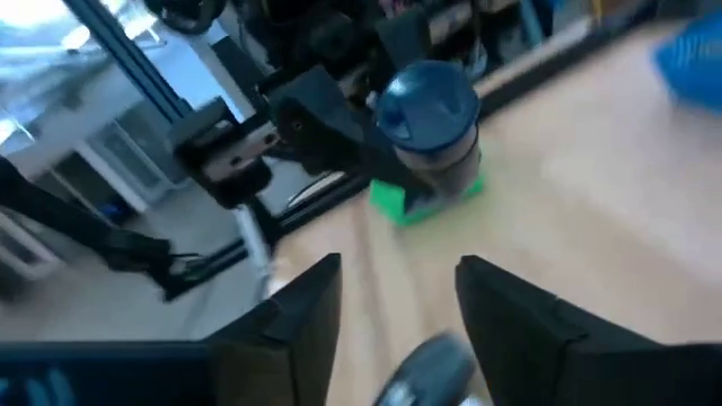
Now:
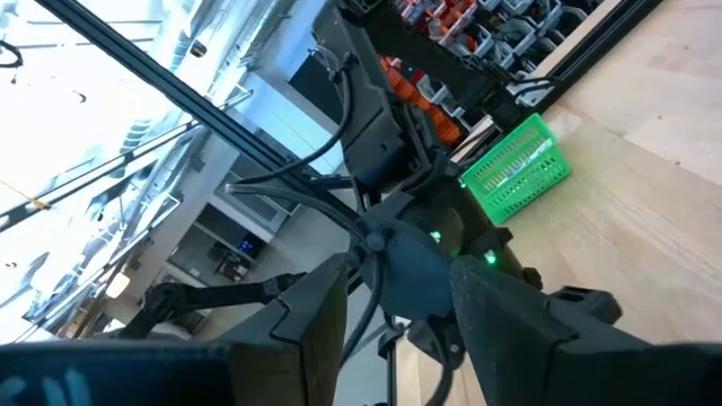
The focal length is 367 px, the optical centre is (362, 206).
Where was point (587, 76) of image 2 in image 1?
[512, 111]
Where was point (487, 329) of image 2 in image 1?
on the gripper
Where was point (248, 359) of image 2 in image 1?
on the gripper
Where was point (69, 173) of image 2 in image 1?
out of view
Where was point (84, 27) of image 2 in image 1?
out of view
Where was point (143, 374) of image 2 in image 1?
on the gripper
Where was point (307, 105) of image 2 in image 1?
[226, 78]
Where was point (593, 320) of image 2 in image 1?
on the gripper
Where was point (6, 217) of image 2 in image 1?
out of view
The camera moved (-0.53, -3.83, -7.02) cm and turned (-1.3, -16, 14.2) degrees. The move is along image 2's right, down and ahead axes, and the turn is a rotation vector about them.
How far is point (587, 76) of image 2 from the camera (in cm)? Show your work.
Same point in image 1: (512, 111)
Lens distortion: small
Corrected for the turn = (512, 111) rotated by (1.3, 16, -14.2) degrees = (615, 31)
Shift in y = 31 - 76 = -45 px
Pixels from centre = 31 - 206 = -175 px
Depth = (focal length * move down - pixels from centre * move ahead) / shift = (367 * (-3.83) - (-175) * (-7.02)) / (-45) = (-1405.61 - 1228.5) / (-45) = -2634.11 / (-45) = 58.5 cm
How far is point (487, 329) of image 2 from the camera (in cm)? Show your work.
Same point in image 1: it moves with the camera, so can't triangulate
Depth by eye ~ 8.1 cm
